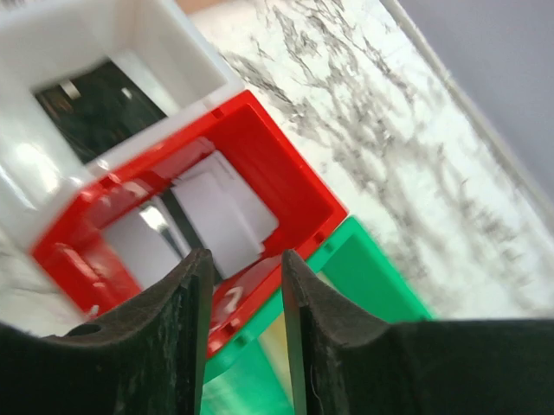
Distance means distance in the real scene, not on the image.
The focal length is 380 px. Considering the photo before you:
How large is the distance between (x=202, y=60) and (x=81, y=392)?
0.273 metres

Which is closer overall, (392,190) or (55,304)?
(55,304)

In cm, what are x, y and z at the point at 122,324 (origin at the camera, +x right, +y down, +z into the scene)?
(-3.2, 2.4, 7.5)

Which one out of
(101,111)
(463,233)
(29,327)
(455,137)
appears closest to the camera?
(29,327)

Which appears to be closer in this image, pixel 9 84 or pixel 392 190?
pixel 9 84

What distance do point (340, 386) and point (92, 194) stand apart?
7.42 inches

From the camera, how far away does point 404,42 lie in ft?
1.562

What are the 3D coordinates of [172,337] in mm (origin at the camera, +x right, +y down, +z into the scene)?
(-25, 32, 89)

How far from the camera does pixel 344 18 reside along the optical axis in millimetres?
442

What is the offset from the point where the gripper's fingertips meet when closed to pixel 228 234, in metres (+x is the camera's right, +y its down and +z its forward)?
(-0.027, 0.002, 0.154)

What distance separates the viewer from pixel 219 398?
10.71 inches

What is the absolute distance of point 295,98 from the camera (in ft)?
1.252

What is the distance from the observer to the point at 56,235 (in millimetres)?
213

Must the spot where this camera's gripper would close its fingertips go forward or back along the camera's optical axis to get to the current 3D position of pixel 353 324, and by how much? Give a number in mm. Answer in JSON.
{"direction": "back", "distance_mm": 73}

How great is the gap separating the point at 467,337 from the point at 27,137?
1.033 feet

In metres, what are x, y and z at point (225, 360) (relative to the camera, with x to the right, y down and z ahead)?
(-0.030, 0.087, 0.211)

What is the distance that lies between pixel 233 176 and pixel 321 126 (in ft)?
0.399

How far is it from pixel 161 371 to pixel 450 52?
21.73 inches

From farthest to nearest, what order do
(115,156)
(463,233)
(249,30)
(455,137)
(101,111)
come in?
(455,137) > (463,233) > (249,30) > (101,111) > (115,156)

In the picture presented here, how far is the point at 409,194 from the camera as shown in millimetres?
409

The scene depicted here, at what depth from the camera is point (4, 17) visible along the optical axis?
210 millimetres

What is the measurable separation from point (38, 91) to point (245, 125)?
0.162 metres

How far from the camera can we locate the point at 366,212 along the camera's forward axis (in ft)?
1.244

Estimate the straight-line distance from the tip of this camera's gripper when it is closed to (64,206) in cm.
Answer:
12.3

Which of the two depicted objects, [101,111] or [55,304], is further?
[101,111]

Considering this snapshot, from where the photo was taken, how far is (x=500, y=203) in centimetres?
46.8

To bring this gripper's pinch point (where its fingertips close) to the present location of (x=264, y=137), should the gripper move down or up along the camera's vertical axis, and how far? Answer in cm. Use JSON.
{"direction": "up", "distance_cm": 7.1}
